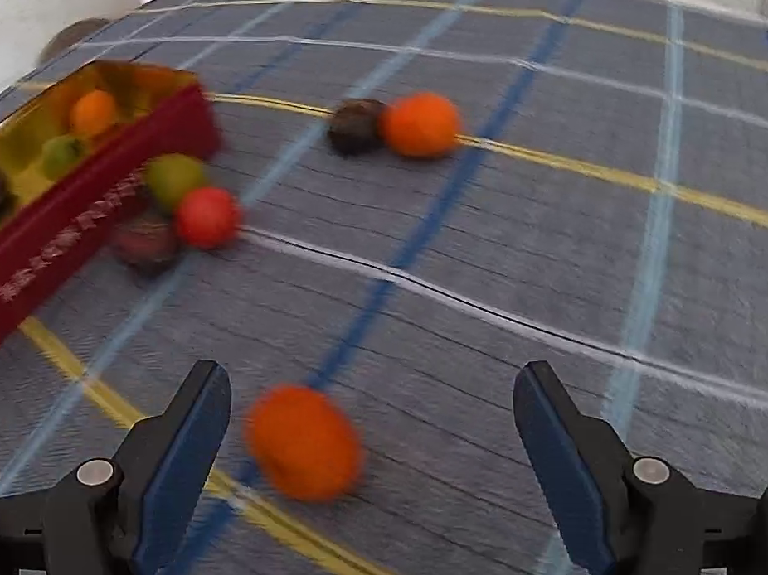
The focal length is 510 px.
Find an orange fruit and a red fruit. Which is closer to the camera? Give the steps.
Orange fruit: at (307, 449), depth ≈ 13.4 cm
Red fruit: at (206, 214), depth ≈ 23.5 cm
Depths: 13.4 < 23.5
Closer to the camera: orange fruit
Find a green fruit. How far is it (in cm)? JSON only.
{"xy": [168, 176], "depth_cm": 25.5}
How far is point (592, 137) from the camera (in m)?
0.273
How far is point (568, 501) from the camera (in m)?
0.074
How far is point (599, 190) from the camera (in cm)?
24.1
